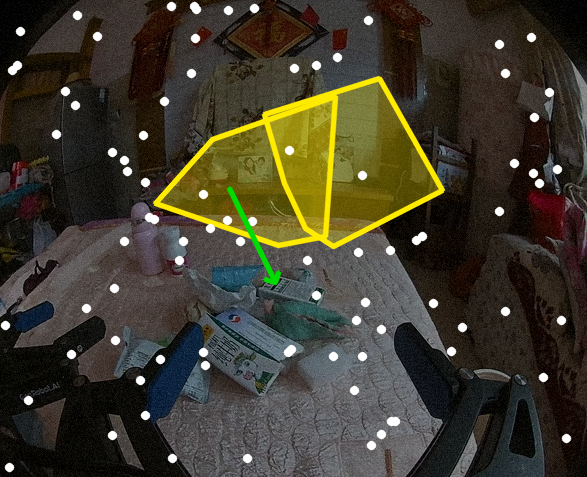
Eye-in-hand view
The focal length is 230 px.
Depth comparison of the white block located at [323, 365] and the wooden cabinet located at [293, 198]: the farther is the wooden cabinet.
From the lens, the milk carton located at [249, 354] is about 23.9 cm away.
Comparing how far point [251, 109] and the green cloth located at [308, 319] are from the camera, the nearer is the green cloth located at [308, 319].
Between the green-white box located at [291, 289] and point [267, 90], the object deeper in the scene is point [267, 90].
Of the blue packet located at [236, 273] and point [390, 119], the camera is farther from point [390, 119].
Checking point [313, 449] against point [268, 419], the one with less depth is point [313, 449].
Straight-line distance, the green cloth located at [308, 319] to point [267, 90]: 155.3 cm.
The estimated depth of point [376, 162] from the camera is 154.2 cm.
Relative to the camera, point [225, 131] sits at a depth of 138.6 cm.
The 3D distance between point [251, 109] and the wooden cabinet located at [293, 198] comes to 71.2 cm.
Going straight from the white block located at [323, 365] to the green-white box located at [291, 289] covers 15.9 cm.
